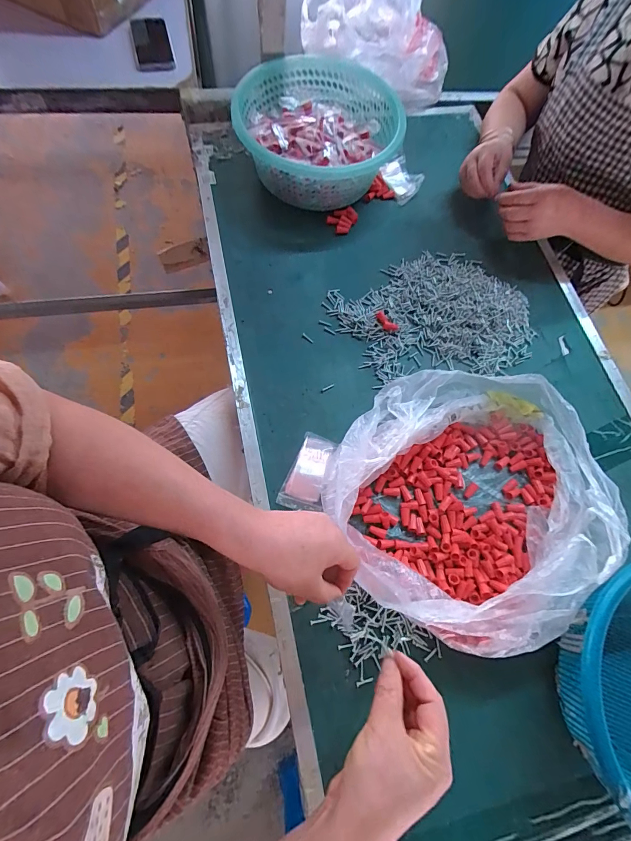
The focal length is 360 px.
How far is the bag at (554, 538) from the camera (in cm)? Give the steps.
Edges: (323, 509), (625, 511)
Physical size ≈ 37.9 cm
Size in the image = √((625 - 323)² + (511 - 509)²) = 302 px
Depth = focal length × physical size / size in the image = 360 × 37.9 / 302 = 45.2 cm
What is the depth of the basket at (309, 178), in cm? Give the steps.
Edges: (232, 126), (406, 126)
Physical size ≈ 30.4 cm
Size in the image = 406 - 232 = 174 px
Depth = focal length × physical size / size in the image = 360 × 30.4 / 174 = 62.9 cm
